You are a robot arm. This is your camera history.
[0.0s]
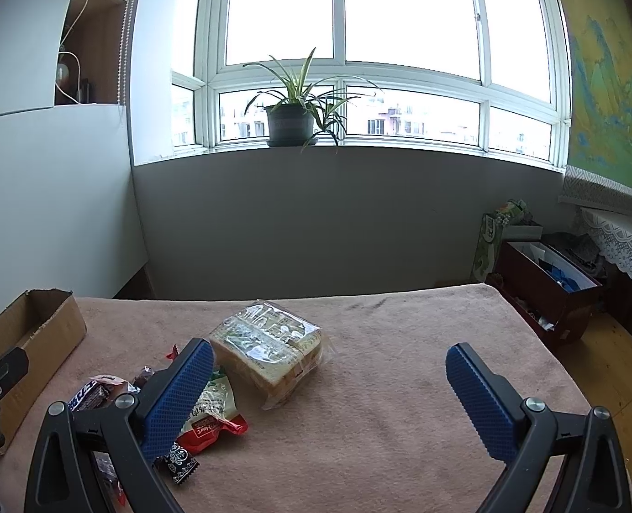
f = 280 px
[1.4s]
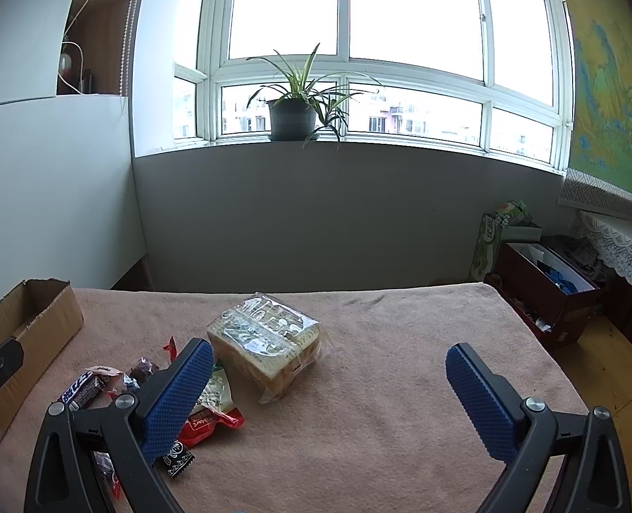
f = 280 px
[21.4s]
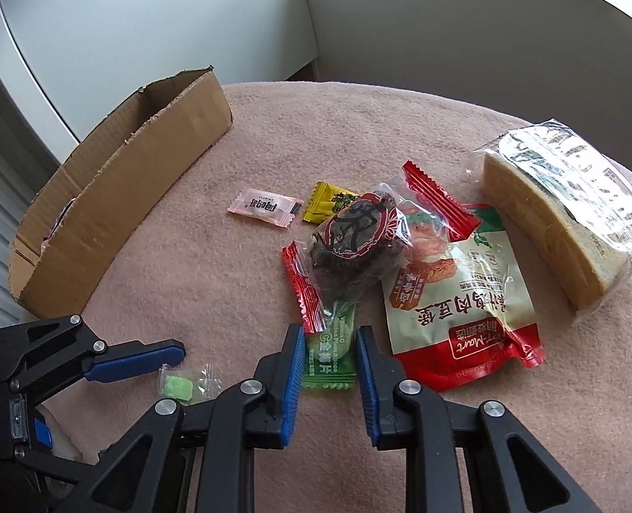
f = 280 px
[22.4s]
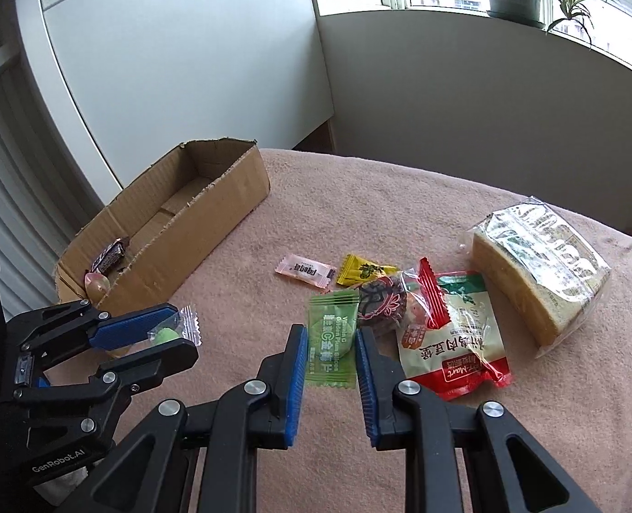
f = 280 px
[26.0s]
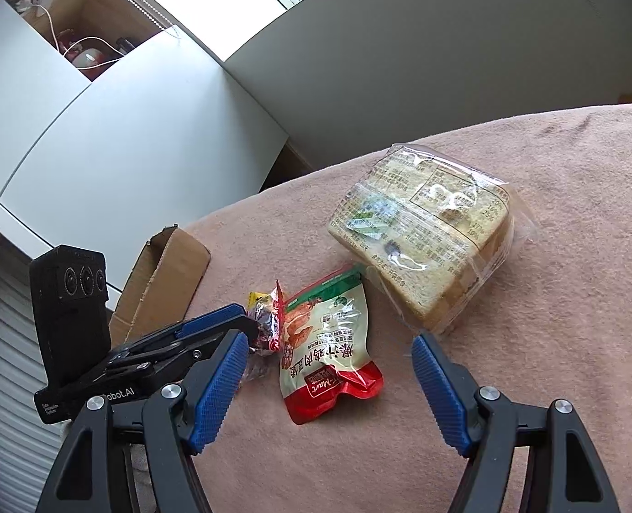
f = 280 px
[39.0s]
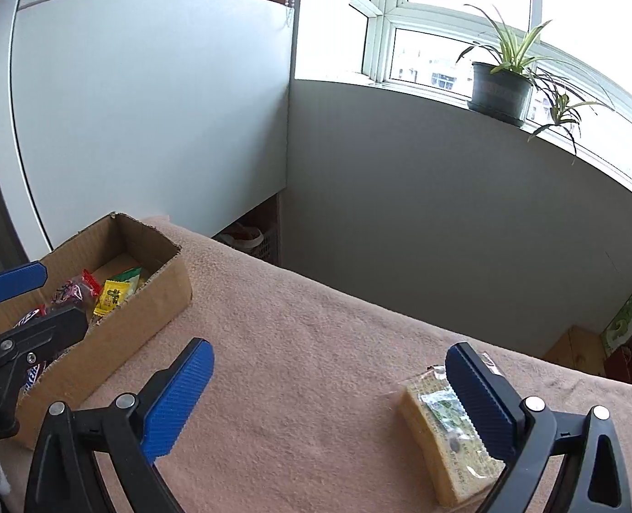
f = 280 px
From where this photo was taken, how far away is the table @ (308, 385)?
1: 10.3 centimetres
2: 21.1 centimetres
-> 2
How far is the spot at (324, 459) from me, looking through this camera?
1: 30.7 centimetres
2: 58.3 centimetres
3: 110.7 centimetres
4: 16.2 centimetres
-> 4
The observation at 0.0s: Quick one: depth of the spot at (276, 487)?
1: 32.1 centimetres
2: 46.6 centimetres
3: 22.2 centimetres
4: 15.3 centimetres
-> 4
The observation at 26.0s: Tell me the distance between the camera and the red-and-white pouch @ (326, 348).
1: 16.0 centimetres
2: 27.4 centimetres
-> 1
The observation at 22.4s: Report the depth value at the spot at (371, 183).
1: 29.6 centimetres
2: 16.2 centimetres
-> 1
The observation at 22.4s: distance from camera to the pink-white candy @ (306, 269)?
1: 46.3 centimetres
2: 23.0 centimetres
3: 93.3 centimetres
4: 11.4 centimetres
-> 2
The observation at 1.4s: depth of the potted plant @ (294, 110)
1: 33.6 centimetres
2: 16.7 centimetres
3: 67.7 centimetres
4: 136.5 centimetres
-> 3
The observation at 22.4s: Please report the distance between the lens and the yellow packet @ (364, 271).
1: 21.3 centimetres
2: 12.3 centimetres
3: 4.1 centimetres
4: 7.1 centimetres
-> 1
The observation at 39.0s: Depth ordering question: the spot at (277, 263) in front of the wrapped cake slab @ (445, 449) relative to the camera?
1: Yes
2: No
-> 2
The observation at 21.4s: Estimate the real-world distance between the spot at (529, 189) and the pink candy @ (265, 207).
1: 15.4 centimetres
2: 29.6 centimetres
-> 1
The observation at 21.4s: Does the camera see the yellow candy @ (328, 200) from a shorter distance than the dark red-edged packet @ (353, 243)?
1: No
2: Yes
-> 1
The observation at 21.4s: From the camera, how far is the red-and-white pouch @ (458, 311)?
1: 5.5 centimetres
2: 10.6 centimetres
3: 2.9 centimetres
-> 2
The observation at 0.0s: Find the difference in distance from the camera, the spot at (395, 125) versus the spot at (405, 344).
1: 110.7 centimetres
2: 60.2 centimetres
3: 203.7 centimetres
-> 1
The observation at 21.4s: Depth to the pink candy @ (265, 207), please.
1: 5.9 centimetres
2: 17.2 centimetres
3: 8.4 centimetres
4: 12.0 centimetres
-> 2
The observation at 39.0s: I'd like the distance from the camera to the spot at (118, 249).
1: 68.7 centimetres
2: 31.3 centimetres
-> 2
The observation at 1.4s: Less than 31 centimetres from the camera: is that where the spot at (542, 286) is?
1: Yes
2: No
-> 2
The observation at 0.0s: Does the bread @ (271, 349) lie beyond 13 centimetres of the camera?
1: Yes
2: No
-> 1
